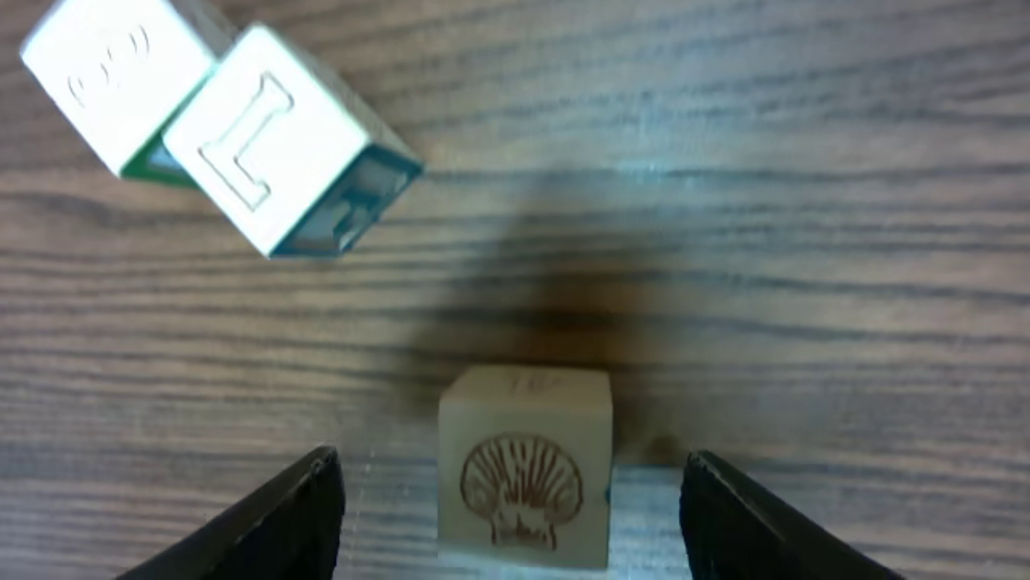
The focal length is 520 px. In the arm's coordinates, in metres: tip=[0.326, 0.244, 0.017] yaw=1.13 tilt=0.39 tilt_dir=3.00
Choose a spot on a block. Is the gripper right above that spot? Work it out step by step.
Block: pixel (527, 459)
Where the gripper would land: (509, 479)
Gap right in the picture ~ 0.004 m
Gap up in the picture ~ 0.006 m
Picture right, in the arm's axes = (cos(yaw), sin(yaw)) = (cos(1.13), sin(1.13)) = (0.427, 0.904)
Picture up, in the arm's axes = (-sin(yaw), cos(yaw)) = (-0.904, 0.427)
Move = gap right * picture right + gap up * picture up = 0.004 * (0.427, 0.904) + 0.006 * (-0.904, 0.427) = (-0.004, 0.006) m
Goal = tip + move = (0.326, 0.244) + (-0.004, 0.006) = (0.322, 0.250) m
Length of the move = sqrt((-0.004)**2 + 0.006**2) = 0.007 m
Lined up (within 0.02 m)? 0.007 < 0.02, so yes
